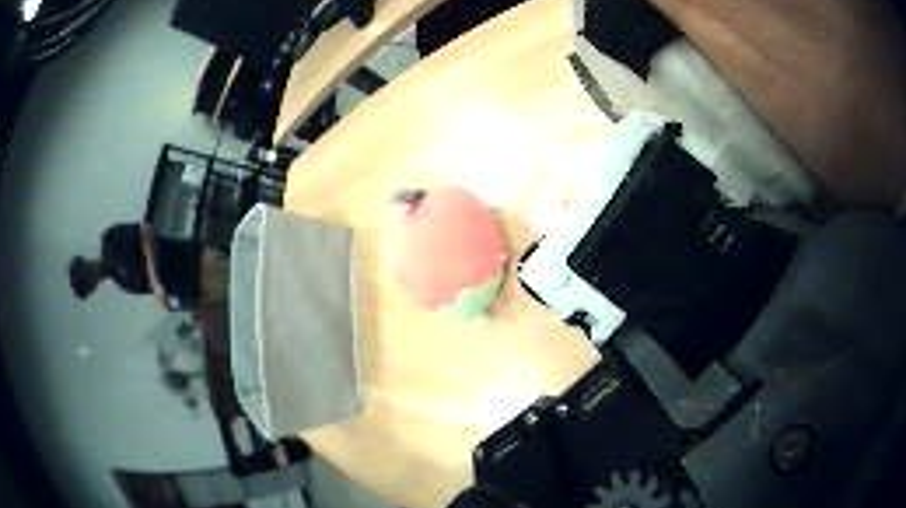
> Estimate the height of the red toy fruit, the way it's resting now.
0.093 meters
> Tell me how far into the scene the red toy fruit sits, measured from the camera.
0.222 meters
